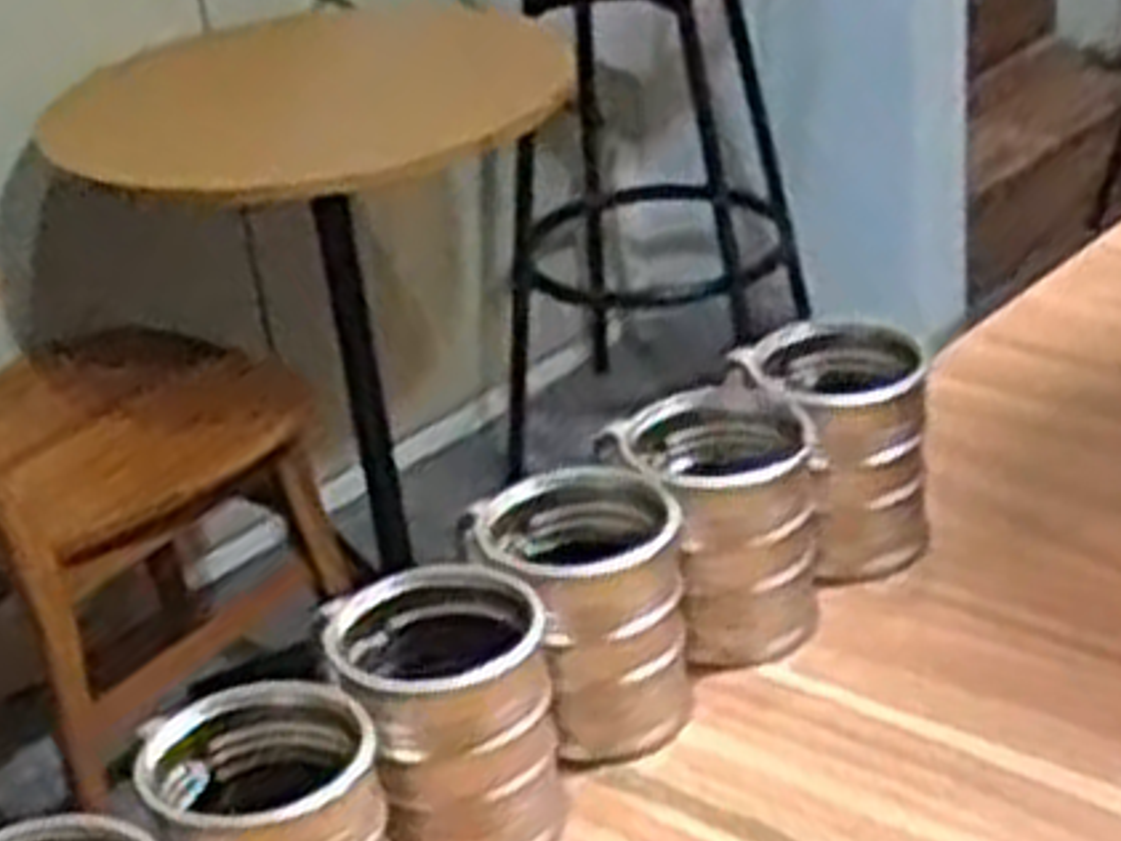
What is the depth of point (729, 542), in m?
0.78
